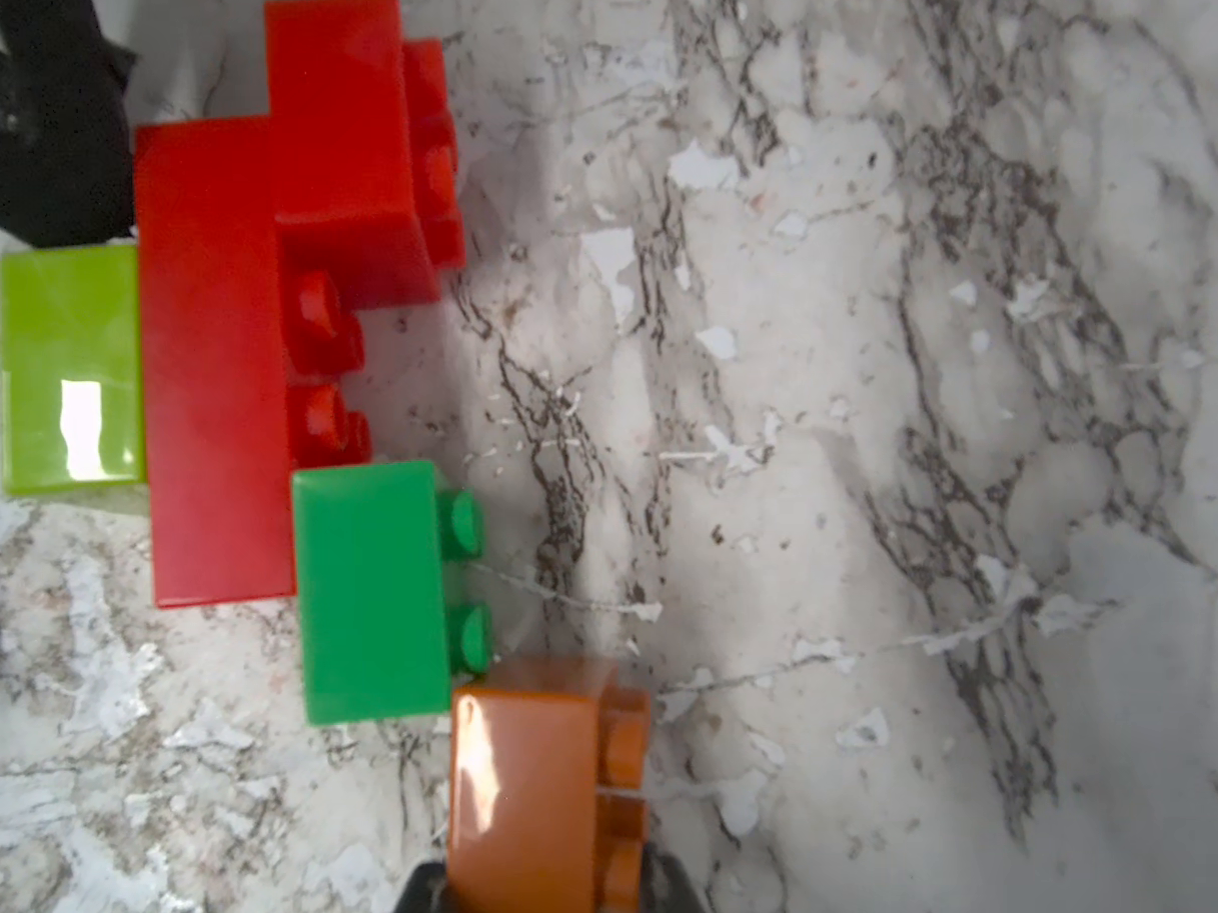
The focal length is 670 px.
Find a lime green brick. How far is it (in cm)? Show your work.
Pixel: (72, 318)
Edge pixels: (65, 249), (74, 487)
Apparent span = sqrt((74 - 65)^2 + (487 - 249)^2) = 238 px
True span ≈ 3.0 cm
Depth = focal length * true span / apparent span = 670 * 3.0 / 238 = 8.4 cm
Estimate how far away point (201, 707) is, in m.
0.119
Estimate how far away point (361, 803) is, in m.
0.117
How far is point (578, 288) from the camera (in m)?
0.125
